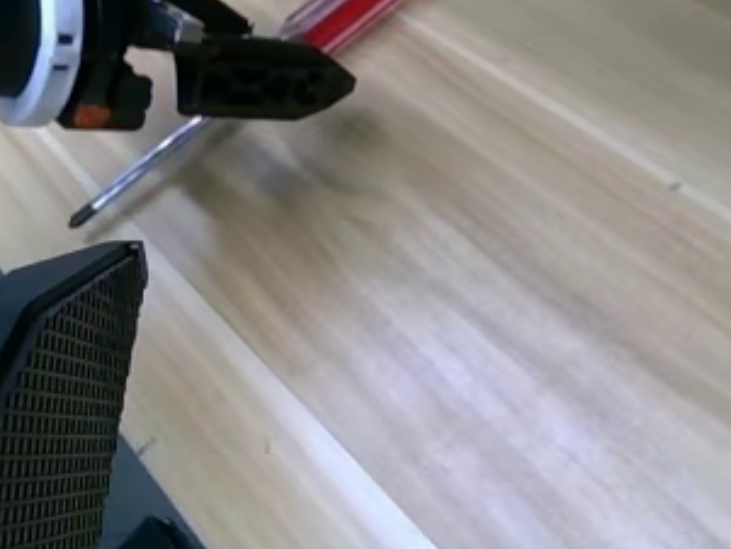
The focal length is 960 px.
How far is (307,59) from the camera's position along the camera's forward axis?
34.0cm

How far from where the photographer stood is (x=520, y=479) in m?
0.298

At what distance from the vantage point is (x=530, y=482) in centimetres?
29.7

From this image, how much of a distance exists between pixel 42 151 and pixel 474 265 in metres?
0.217

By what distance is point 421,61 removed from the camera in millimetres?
384

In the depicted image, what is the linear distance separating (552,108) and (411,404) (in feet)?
0.404

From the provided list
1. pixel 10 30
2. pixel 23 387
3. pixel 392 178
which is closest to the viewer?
pixel 23 387

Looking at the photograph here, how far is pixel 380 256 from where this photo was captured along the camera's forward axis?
0.349 m

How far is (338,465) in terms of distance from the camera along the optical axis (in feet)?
1.049

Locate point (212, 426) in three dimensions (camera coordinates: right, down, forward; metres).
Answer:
(-0.053, 0.052, 0.340)

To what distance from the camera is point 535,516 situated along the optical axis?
0.960 feet

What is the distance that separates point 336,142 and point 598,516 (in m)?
0.174

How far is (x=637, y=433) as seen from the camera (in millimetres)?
293

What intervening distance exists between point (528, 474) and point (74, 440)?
0.234m

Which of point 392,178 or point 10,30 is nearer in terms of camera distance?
point 10,30

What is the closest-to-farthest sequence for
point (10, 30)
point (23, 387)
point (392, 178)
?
point (23, 387)
point (10, 30)
point (392, 178)

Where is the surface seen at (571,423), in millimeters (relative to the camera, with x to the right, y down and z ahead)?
(64, 45, 300)

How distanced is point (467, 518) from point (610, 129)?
0.476ft

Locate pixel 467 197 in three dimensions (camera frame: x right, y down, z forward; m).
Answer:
(0.037, -0.028, 0.347)

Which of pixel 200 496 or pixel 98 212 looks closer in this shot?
pixel 200 496

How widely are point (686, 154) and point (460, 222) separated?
0.082 m

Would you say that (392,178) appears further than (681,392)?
Yes

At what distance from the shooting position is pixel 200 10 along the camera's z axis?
330mm
